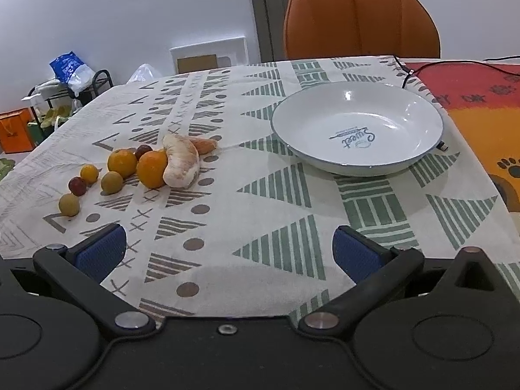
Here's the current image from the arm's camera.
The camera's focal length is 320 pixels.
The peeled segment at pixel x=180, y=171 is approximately 3.7 cm in width.
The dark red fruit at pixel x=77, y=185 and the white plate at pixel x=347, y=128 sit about 35.0 cm from each other.
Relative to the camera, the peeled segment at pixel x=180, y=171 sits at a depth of 34.6 cm.
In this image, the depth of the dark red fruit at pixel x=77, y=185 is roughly 37.5 cm.
